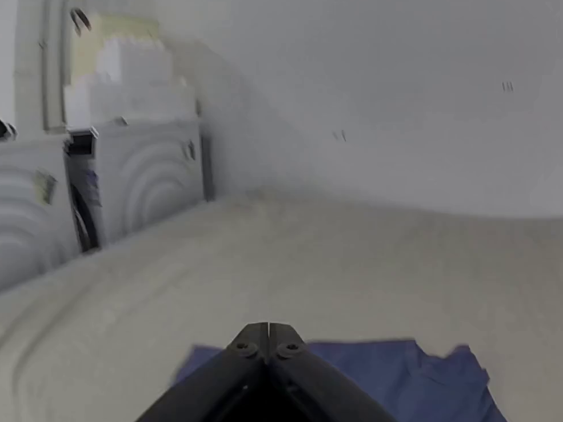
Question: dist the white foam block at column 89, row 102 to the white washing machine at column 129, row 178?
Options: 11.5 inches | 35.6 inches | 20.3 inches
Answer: 11.5 inches

